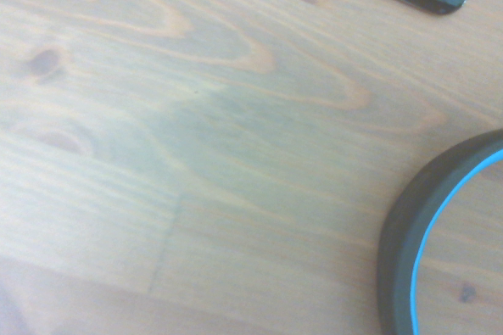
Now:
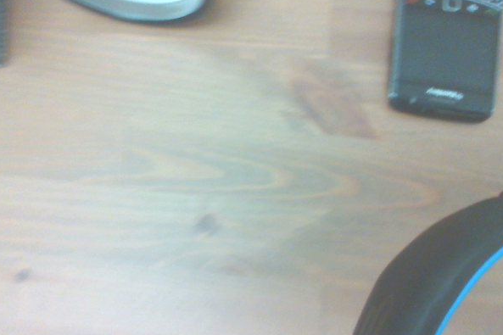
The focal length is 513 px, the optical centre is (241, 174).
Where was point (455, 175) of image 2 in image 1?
[395, 75]
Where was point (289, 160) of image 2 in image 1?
[197, 2]
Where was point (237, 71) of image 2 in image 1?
out of view
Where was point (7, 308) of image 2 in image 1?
out of view
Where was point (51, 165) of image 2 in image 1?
out of view
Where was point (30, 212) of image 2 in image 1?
out of view
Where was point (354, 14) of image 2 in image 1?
out of view
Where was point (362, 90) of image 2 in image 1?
out of view
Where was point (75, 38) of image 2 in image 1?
out of view
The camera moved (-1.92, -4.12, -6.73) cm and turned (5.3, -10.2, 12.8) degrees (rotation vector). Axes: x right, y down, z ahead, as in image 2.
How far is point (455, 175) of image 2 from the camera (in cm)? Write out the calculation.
Match in image 1: (395, 75)
Lens distortion: small
Corrected for the turn = (395, 75) rotated by (-5.3, 10.2, -12.8) degrees = (474, 75)
Shift in y = 75 - 175 = -100 px
Pixels from centre = 75 - 174 = -99 px
Depth = (focal length * move down - pixels from centre * move ahead) / shift = (513 * (-4.12) - (-99) * (-6.73)) / (-100) = (-2113.56 - 666.27) / (-100) = -2779.83 / (-100) = 27.8 cm
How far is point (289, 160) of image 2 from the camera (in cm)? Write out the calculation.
Match in image 1: (197, 2)
Lens distortion: small
Corrected for the turn = (197, 2) rotated by (-5.3, 10.2, -12.8) degrees = (257, 57)
Shift in y = 57 - 160 = -103 px
Pixels from centre = 57 - 174 = -117 px
Depth = (focal length * move down - pixels from centre * move ahead) / shift = (513 * (-4.12) - (-117) * (-6.73)) / (-103) = (-2113.56 - 787.41) / (-103) = -2900.97 / (-103) = 28.2 cm
